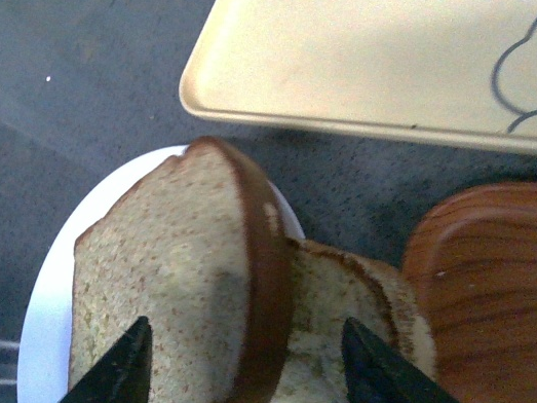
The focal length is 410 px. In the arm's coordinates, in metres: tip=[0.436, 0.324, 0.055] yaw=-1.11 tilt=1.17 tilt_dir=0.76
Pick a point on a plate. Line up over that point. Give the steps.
Plate: at (43, 355)
Going straight down, the gripper lands at: (305, 363)
Gap right in the picture ≈ -0.196 m
Gap up in the picture ≈ 0.040 m
Picture right, in the arm's axes = (cos(yaw), sin(yaw)) = (cos(-1.11), sin(-1.11)) = (0.445, -0.896)
Picture up, in the arm's axes = (-sin(yaw), cos(yaw)) = (0.896, 0.445)
Move = gap right × picture right + gap up × picture up = -0.196 × (0.445, -0.896) + 0.040 × (0.896, 0.445) = (-0.051, 0.193) m
Goal = tip + move = (0.436, 0.324) + (-0.051, 0.193) = (0.385, 0.517) m
Length of the move = √((-0.051)² + 0.193²) = 0.200 m
Lined up before the move (within 0.02 m)? 0.200 ≥ 0.02, so no
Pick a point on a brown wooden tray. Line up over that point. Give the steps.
Brown wooden tray: at (472, 253)
Going straight down, the gripper lands at: (305, 363)
Gap right in the picture ≈ 0.054 m
Gap up in the picture ≈ 0.041 m
Picture right, in the arm's axes = (cos(yaw), sin(yaw)) = (cos(-1.11), sin(-1.11)) = (0.445, -0.896)
Picture up, in the arm's axes = (-sin(yaw), cos(yaw)) = (0.896, 0.445)
Move = gap right × picture right + gap up × picture up = 0.054 × (0.445, -0.896) + 0.041 × (0.896, 0.445) = (0.061, -0.030) m
Goal = tip + move = (0.436, 0.324) + (0.061, -0.030) = (0.497, 0.294) m
Length of the move = √(0.061² + (-0.030)²) = 0.068 m
Lined up before the move (within 0.02 m)? 0.068 ≥ 0.02, so no
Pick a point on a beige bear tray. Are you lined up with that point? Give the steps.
Beige bear tray: at (415, 63)
Going straight down, the gripper lands at: (305, 363)
Gap right in the picture ≈ 0.060 m
Gap up in the picture ≈ 0.136 m
Picture right, in the arm's axes = (cos(yaw), sin(yaw)) = (cos(-1.11), sin(-1.11)) = (0.445, -0.896)
Picture up, in the arm's axes = (-sin(yaw), cos(yaw)) = (0.896, 0.445)
Move = gap right × picture right + gap up × picture up = 0.060 × (0.445, -0.896) + 0.136 × (0.896, 0.445) = (0.149, 0.007) m
Goal = tip + move = (0.436, 0.324) + (0.149, 0.007) = (0.585, 0.331) m
Length of the move = √(0.149² + 0.007²) = 0.149 m
Lined up (within 0.02 m)? 0.149 ≥ 0.02, so no
